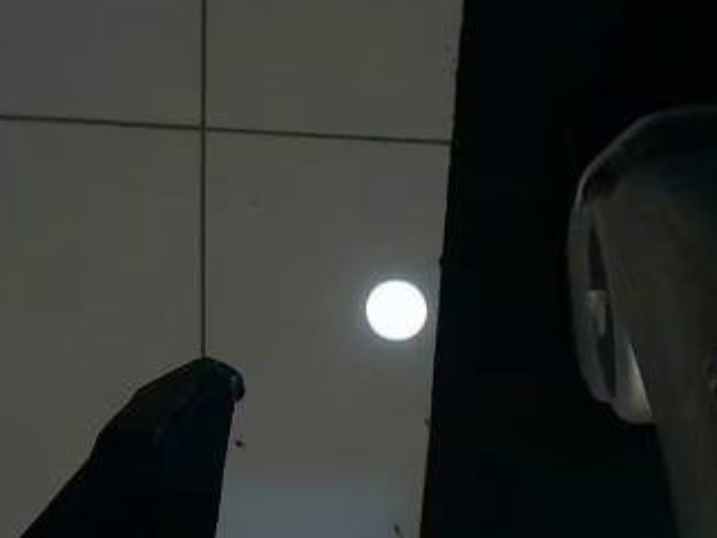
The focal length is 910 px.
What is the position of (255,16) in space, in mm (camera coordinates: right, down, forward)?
(-71, -176, 642)

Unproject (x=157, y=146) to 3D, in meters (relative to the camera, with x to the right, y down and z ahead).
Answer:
(-0.147, -0.091, 0.682)

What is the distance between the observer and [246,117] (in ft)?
2.166

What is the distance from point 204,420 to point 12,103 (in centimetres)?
66.2

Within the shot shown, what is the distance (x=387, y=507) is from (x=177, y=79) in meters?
0.349

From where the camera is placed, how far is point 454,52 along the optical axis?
2.027ft

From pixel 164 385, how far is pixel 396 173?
554 millimetres

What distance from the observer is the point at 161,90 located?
2.203 ft

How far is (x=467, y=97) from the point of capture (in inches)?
23.66

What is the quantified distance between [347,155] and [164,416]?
566 millimetres

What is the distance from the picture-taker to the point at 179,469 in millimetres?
94

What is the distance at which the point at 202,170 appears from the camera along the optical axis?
2.224 feet

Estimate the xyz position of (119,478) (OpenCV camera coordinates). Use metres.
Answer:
(-0.022, 0.019, 0.085)

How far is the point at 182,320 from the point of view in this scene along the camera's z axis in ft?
2.291

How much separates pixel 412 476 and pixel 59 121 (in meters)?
0.373

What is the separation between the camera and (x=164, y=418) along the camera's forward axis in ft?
0.304

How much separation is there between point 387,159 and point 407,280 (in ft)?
0.287

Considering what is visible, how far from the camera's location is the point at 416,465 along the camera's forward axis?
2.196 feet
